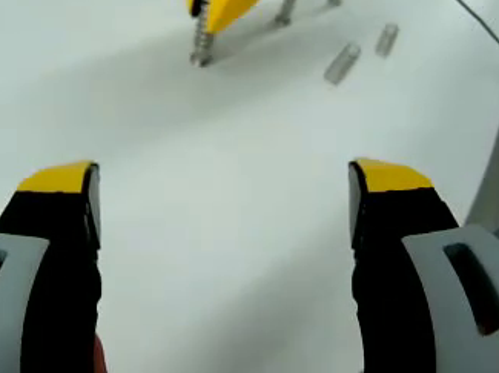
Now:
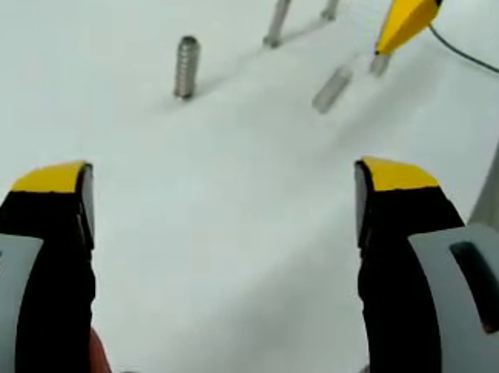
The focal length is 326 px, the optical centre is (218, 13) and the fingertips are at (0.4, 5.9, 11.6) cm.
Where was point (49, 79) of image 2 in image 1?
[59, 49]
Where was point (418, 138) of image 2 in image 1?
[423, 116]
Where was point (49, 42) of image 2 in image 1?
[61, 13]
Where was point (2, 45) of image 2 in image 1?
[13, 14]
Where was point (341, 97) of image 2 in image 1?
[351, 72]
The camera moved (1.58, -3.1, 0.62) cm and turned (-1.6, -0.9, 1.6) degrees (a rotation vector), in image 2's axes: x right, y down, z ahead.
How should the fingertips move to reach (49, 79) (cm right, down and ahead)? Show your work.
Same point in image 1: (59, 49)
Lens distortion: too large to triangulate
Depth by eye ≈ 23.7 cm
Right of the camera ≈ -13.8 cm
Down from the camera ≈ 5.4 cm
From the fingertips = (right, down, depth) - fingertips = (-13.8, 5.4, 23.7) - (0.4, 5.9, 11.6) = (-14.2, -0.5, 12.1) cm
Would the fingertips close on that exact spot? no
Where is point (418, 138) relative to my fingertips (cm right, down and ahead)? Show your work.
Same point in image 1: (423, 116)
Lens distortion: too large to triangulate
Depth by eye ≈ 23.2 cm
Right of the camera ≈ 17.5 cm
Down from the camera ≈ 11.0 cm
From the fingertips = (right, down, depth) - fingertips = (17.5, 11.0, 23.2) - (0.4, 5.9, 11.6) = (17.1, 5.1, 11.6) cm
Would the fingertips close on that exact spot? no
